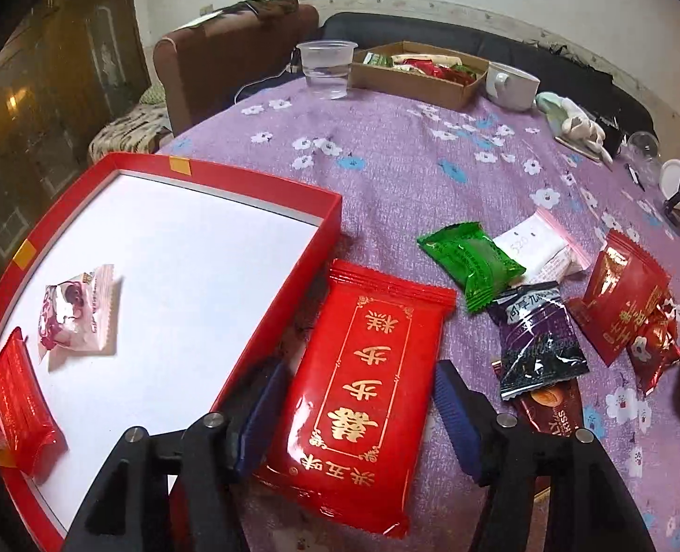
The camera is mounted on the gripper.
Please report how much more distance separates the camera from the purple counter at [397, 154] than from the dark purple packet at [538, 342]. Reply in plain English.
Roughly 0.117 meters farther from the camera.
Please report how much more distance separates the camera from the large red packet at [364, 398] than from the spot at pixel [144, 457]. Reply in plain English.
Roughly 0.048 meters farther from the camera.
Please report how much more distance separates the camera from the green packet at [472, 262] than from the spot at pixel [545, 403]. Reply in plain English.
Roughly 0.040 meters farther from the camera.
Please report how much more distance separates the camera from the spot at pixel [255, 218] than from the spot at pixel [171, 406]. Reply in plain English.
Roughly 0.069 meters farther from the camera.
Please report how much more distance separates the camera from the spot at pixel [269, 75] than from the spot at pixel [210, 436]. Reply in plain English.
Roughly 1.105 meters farther from the camera.
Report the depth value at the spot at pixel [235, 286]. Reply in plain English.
About 0.145 meters.
